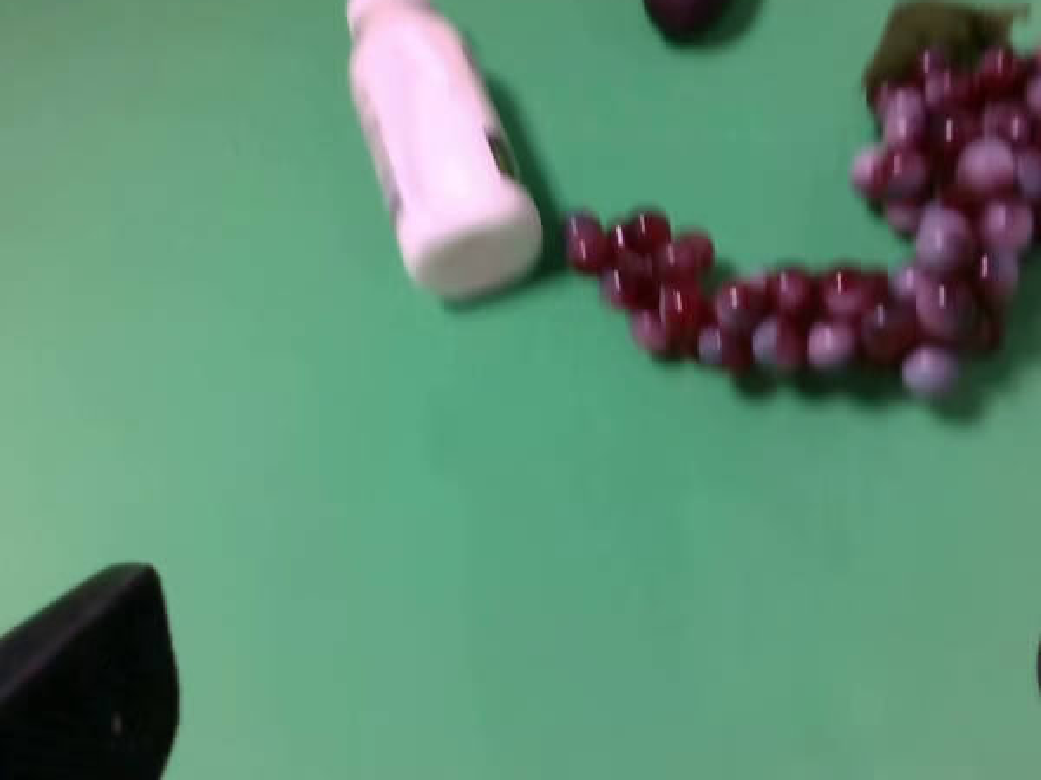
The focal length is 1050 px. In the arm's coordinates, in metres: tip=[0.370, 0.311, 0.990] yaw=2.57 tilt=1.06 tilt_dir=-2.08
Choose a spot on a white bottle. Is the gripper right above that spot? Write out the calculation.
White bottle: pixel (432, 136)
Spot straight below the gripper: below the image
Offset right in the image ≈ -0.063 m
Offset up in the image ≈ 0.240 m
Image right, in the arm's axes = (cos(yaw), sin(yaw)) = (cos(2.57), sin(2.57)) = (-0.841, 0.541)
Image up, in the arm's axes = (-sin(yaw), cos(yaw)) = (-0.541, -0.841)
Move = offset right × image right + offset up × image up = -0.063 × (-0.841, 0.541) + 0.240 × (-0.541, -0.841) = (-0.077, -0.236) m
New position = tip + move = (0.370, 0.311) + (-0.077, -0.236) = (0.293, 0.075) m
Distance to move = √((-0.077)² + (-0.236)²) = 0.248 m
Lined up (within 0.02 m)? 0.248 ≥ 0.02, so no
